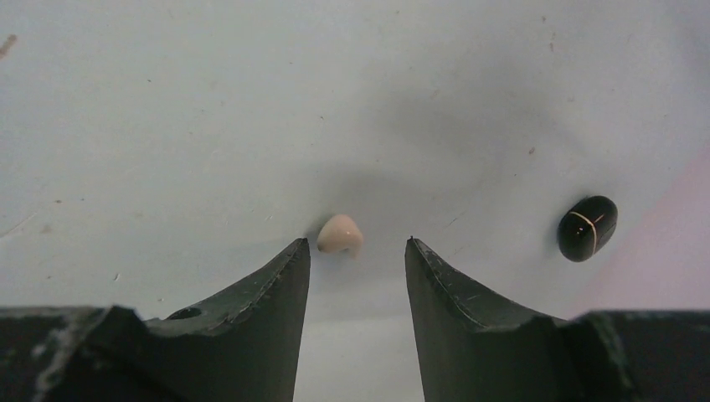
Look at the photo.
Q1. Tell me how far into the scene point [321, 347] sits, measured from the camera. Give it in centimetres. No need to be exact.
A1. 20 cm

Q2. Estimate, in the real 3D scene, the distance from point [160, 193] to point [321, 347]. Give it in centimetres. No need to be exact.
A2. 13 cm

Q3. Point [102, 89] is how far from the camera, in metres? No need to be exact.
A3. 0.09 m

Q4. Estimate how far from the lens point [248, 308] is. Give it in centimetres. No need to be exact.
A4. 8 cm

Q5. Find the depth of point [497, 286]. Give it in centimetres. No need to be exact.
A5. 28 cm

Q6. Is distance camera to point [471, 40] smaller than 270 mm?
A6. yes

